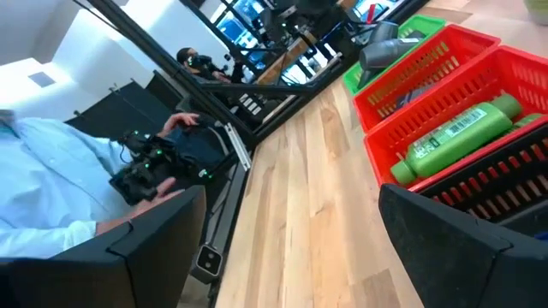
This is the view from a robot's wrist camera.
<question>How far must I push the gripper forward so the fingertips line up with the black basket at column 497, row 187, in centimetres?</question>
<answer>8.4 cm</answer>
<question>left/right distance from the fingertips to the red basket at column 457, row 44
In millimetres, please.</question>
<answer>220 mm right</answer>
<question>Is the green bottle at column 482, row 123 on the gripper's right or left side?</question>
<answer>Right</answer>
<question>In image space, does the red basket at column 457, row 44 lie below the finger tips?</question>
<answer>No</answer>
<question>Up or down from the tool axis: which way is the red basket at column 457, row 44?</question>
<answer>Up</answer>
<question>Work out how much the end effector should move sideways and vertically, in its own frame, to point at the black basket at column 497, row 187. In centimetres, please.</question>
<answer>15.3 cm right and 3.9 cm down</answer>
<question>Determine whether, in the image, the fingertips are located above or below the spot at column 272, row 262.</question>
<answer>Above</answer>
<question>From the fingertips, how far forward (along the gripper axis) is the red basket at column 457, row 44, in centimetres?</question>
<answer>27.5 cm</answer>
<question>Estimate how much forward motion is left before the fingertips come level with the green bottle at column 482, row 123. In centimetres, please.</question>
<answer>12.3 cm</answer>
